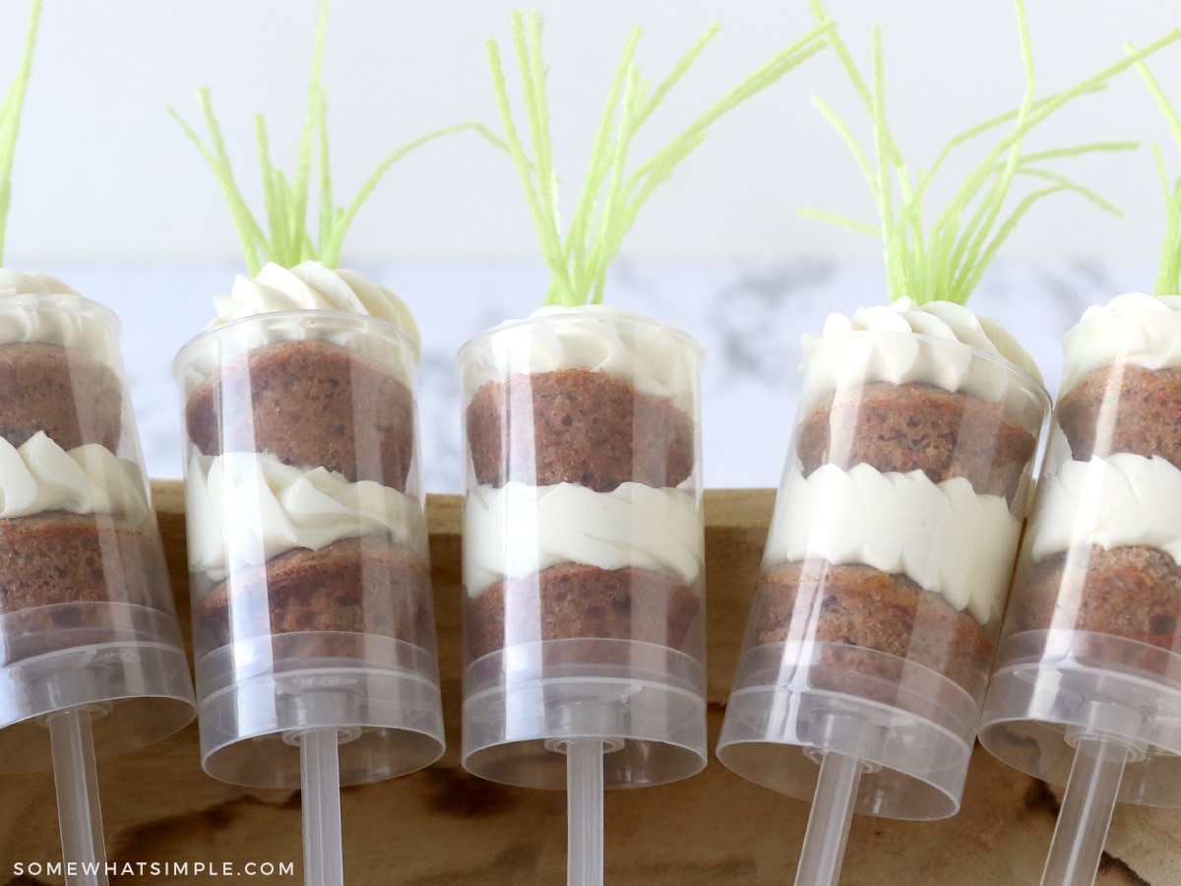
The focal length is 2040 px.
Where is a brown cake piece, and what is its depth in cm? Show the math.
Position in the image: (917, 436)
Opposite edges: (802, 421), (1033, 450)
Apparent size = sqrt((1033 - 802)^2 + (450 - 421)^2) = 233 px
Actual size ≈ 4.7 cm
Distance from the camera = focal length * actual size / apparent size = 2040 * 4.7 / 233 = 41.2 cm
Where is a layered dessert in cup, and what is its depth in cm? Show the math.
Position in the image: (888, 557)
Opposite edges: (856, 809), (945, 302)
Apparent size = sqrt((945 - 856)^2 + (809 - 302)^2) = 515 px
Actual size ≈ 10.3 cm
Distance from the camera = focal length * actual size / apparent size = 2040 * 10.3 / 515 = 40.8 cm
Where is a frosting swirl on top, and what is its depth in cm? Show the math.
Position in the image: (587, 349)
Opposite edges: (466, 345), (701, 356)
Apparent size = sqrt((701 - 466)^2 + (356 - 345)^2) = 235 px
Actual size ≈ 4.8 cm
Distance from the camera = focal length * actual size / apparent size = 2040 * 4.8 / 235 = 41.7 cm
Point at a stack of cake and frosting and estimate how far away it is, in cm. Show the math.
Position in the image: (305, 468)
Opposite edges: (301, 266), (308, 652)
Apparent size = sqrt((308 - 301)^2 + (652 - 266)^2) = 386 px
Actual size ≈ 7.8 cm
Distance from the camera = focal length * actual size / apparent size = 2040 * 7.8 / 386 = 41.2 cm
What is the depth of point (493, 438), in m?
0.42
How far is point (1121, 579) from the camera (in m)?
0.40
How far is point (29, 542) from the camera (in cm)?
40.2
